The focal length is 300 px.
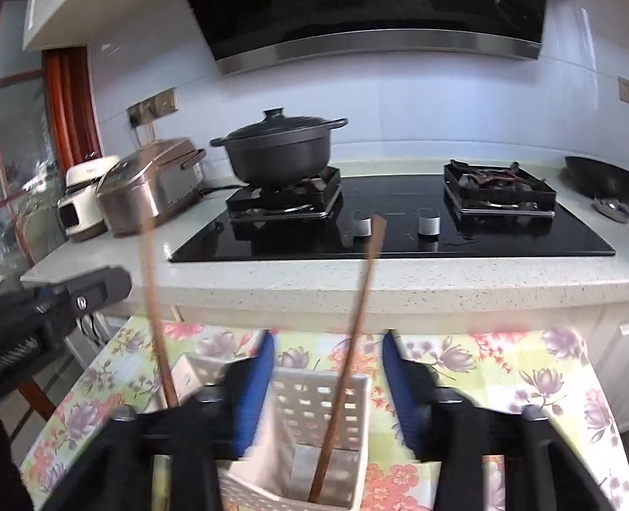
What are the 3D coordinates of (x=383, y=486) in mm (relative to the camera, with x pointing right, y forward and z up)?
(64, 216, -220)

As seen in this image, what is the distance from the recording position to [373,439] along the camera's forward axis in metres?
0.27

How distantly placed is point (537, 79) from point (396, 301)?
2.805 feet

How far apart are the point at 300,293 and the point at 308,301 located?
0.02 metres

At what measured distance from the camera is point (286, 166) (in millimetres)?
550

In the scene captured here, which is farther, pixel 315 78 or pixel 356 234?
pixel 315 78

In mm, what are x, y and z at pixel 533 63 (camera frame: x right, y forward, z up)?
(643, 565, 589)

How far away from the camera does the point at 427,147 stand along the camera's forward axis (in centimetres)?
79.7

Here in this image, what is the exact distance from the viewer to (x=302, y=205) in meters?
0.58

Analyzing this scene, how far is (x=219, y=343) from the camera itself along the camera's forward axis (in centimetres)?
43.8

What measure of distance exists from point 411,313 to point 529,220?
0.32m

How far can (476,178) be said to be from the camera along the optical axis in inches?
19.13

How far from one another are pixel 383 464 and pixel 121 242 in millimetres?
787

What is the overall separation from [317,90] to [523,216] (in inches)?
25.66

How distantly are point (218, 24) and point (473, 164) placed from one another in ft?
2.68

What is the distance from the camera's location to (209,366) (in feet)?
0.69

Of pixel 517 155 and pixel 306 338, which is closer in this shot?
pixel 306 338

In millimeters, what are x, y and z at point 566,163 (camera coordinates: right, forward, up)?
(731, 606, 281)

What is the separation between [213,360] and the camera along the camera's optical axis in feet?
0.68

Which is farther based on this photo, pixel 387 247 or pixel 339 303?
pixel 387 247

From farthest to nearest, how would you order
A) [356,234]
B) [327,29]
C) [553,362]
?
[327,29] → [356,234] → [553,362]

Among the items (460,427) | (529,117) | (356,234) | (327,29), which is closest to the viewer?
(460,427)

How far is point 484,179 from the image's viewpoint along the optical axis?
1.651ft
